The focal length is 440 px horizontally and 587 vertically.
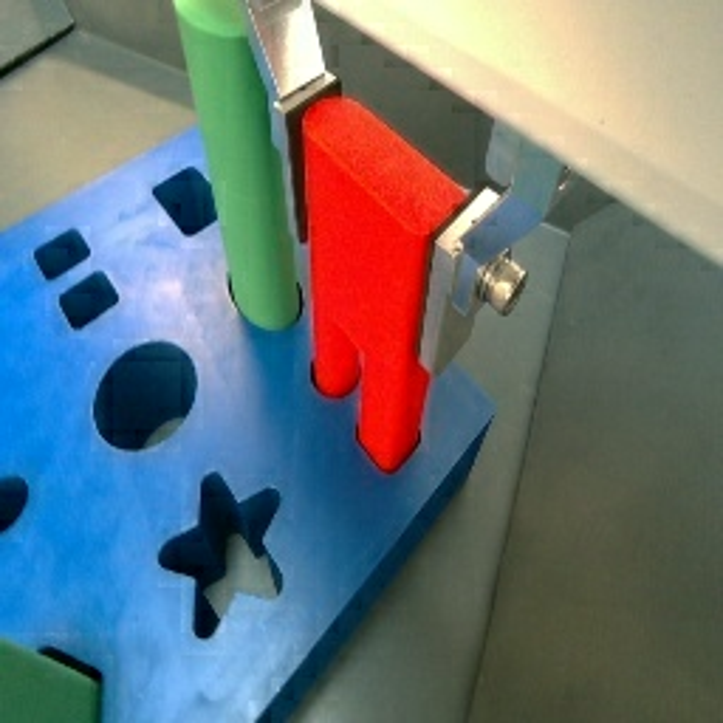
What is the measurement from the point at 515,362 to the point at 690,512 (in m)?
0.12

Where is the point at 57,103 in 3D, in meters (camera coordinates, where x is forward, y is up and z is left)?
(0.377, 0.168, 0.255)

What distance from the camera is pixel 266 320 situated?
0.20 metres

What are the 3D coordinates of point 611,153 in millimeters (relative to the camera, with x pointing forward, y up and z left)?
(66, 24, -39)

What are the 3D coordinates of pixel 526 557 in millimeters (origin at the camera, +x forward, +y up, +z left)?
(196, -66, -78)

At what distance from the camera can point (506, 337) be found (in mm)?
275

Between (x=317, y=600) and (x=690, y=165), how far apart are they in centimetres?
13.5

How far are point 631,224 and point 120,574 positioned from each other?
0.995 feet

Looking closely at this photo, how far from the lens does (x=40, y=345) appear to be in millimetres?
193

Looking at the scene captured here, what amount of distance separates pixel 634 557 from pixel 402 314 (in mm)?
120

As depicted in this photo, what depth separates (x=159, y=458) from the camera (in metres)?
0.17

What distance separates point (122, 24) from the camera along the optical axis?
0.41m

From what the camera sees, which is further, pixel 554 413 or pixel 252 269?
pixel 554 413

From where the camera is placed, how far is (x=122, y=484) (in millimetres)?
167

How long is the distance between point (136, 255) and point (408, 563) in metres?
0.18

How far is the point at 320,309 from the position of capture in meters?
0.16

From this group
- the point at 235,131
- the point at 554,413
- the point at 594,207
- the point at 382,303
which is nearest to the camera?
the point at 382,303

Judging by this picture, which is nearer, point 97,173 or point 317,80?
point 317,80

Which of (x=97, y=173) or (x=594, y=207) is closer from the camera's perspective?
(x=594, y=207)

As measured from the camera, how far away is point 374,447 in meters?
0.17

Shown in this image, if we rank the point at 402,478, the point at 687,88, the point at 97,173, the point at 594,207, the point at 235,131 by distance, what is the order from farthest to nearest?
the point at 97,173 → the point at 594,207 → the point at 402,478 → the point at 235,131 → the point at 687,88

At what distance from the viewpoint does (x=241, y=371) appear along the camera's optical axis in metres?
0.19

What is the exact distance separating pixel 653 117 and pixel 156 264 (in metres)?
0.21
